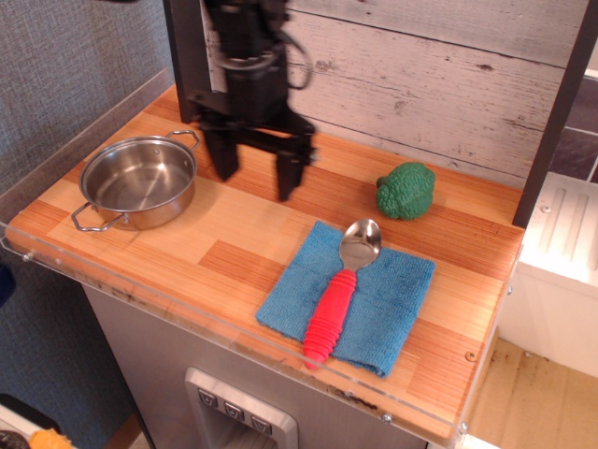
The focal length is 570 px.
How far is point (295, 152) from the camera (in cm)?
39.9
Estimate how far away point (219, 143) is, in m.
0.432
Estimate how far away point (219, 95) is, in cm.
42.3
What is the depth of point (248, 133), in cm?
41.8
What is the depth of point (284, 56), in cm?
39.4
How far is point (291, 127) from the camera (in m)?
0.390
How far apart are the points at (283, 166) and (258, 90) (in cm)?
5.8
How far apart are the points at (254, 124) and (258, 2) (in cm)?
8.3
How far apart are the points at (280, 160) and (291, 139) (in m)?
0.016
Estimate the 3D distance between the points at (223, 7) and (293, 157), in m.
0.108
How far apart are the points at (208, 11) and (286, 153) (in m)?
0.105
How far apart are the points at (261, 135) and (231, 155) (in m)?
0.047
